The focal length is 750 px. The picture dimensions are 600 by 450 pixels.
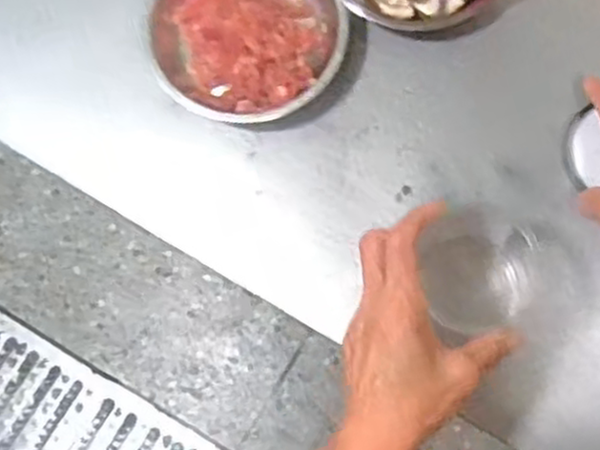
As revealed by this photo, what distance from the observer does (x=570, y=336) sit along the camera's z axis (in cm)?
52.8

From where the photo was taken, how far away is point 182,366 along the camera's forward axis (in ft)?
4.486

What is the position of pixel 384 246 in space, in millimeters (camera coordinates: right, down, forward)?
(55, 13, 465)

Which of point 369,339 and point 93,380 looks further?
point 93,380

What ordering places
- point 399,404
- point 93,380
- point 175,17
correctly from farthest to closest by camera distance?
point 93,380, point 175,17, point 399,404

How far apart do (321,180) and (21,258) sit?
998 mm

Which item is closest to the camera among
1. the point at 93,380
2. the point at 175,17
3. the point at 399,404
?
the point at 399,404

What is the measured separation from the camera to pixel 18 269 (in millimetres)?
1446

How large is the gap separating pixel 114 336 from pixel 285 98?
36.31 inches

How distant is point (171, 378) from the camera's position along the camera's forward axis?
4.490 ft

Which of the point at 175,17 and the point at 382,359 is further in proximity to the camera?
the point at 175,17

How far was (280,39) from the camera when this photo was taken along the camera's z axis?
591mm

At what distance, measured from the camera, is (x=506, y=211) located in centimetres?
54.8

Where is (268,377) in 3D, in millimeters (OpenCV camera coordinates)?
(-44, 263, 1342)

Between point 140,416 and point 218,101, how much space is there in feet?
2.999

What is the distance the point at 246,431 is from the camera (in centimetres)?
134.0

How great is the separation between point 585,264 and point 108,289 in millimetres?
1034

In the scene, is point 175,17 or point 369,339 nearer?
point 369,339

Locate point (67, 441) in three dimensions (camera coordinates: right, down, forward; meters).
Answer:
(-0.378, 0.366, 1.378)

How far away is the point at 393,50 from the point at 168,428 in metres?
0.962

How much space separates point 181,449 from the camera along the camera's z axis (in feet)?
4.434

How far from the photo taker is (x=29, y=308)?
1428mm

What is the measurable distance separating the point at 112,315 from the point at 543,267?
3.319 ft
